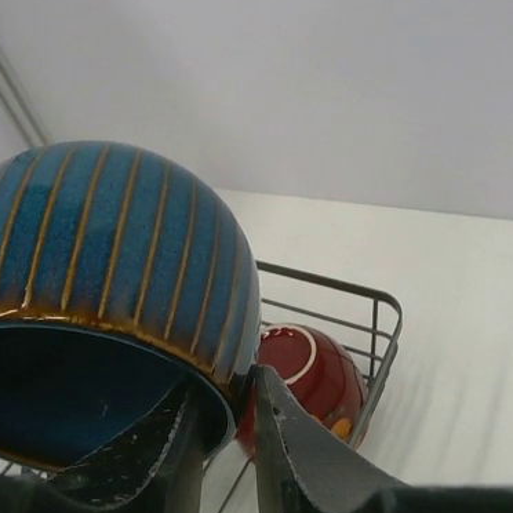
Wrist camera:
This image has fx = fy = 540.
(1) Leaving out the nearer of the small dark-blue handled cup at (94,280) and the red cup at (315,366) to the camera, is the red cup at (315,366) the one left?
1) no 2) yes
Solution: 2
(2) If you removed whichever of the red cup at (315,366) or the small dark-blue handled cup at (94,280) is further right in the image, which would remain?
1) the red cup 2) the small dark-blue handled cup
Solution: 2
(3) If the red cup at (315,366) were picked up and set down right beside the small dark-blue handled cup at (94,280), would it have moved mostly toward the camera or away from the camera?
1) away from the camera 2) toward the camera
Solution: 2
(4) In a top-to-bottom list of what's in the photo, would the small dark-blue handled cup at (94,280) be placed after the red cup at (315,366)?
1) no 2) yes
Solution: 1
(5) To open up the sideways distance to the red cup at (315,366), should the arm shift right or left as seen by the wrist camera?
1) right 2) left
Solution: 2
